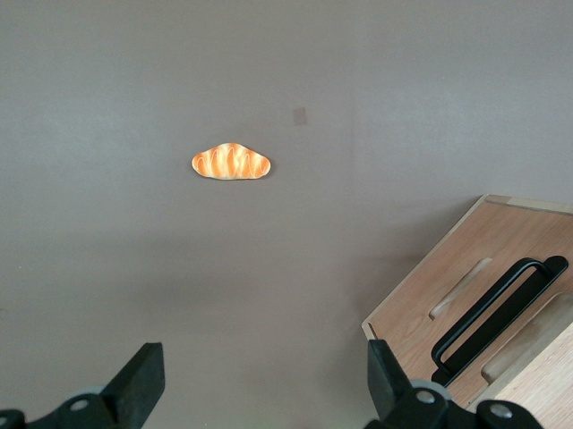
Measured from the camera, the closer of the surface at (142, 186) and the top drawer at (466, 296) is the top drawer at (466, 296).
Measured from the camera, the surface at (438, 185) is 63.5 cm away.
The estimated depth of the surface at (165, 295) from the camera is 67.1 cm.
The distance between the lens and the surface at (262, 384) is 69.6 cm.
